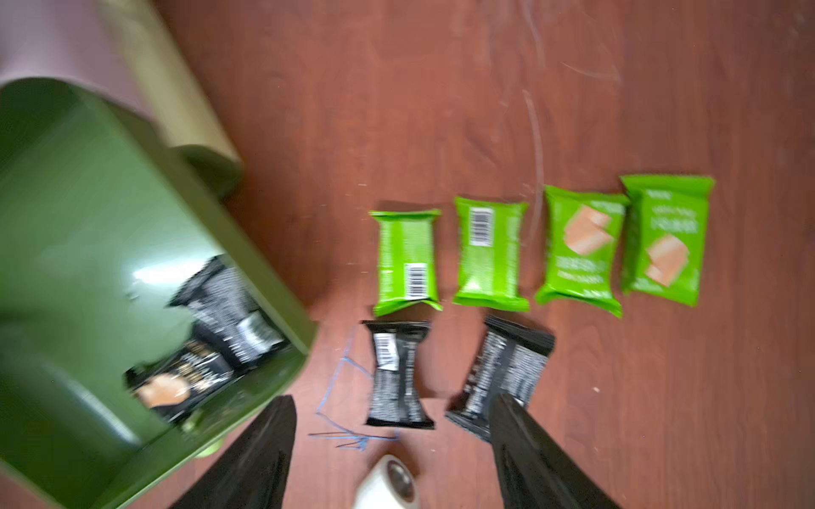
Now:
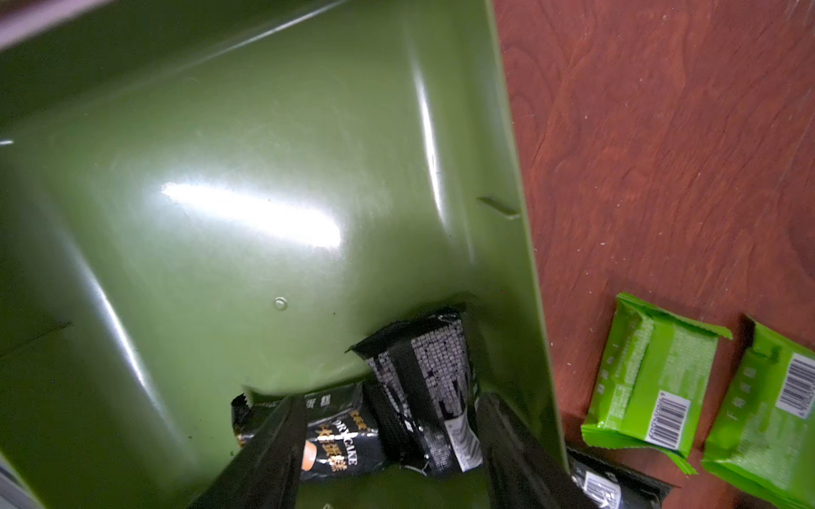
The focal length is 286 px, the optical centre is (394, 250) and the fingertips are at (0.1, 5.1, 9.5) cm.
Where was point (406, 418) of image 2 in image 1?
[221, 335]
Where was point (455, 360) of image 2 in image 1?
[237, 285]
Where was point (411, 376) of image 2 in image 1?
[212, 305]
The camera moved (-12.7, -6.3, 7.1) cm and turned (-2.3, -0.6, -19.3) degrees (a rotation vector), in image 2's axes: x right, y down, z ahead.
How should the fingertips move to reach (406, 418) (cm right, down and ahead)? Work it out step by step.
Match in image 1: (221, 335)
Lens distortion: small
Without the rotation = (221, 335) rotated by (2.3, 0.6, 19.3) degrees = (210, 262)
Parallax in x = 210 - 406 = -196 px
Pixels from centre = 210 - 394 = -184 px
Depth = (focal length * move right - pixels from centre * move ahead) / parallax = (286 * (-12.7) - (-184) * 7.1) / (-196) = (-3632.2 - (-1306.4)) / (-196) = -2325.8 / (-196) = 11.9 cm
Right of the camera ≈ 0.5 cm
Down from the camera ≈ 6.6 cm
From the fingertips = (right, down, depth) - fingertips = (0.5, 6.6, 11.9) - (0.1, 5.1, 9.5) = (0.4, 1.5, 2.4) cm
Would closing now pinch that exact spot? no
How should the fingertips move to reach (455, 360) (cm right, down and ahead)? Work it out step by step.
Match in image 1: (237, 285)
Lens distortion: small
Without the rotation = (237, 285) rotated by (2.3, 0.6, 19.3) degrees = (240, 221)
Parallax in x = 240 - 455 = -215 px
Pixels from centre = 240 - 394 = -154 px
Depth = (focal length * move right - pixels from centre * move ahead) / parallax = (286 * (-12.7) - (-154) * 7.1) / (-215) = (-3632.2 - (-1093.4)) / (-215) = -2538.8 / (-215) = 11.8 cm
Right of the camera ≈ 2.5 cm
Down from the camera ≈ 4.2 cm
From the fingertips = (right, down, depth) - fingertips = (2.5, 4.2, 11.8) - (0.1, 5.1, 9.5) = (2.4, -0.9, 2.3) cm
Would closing now pinch that exact spot? no
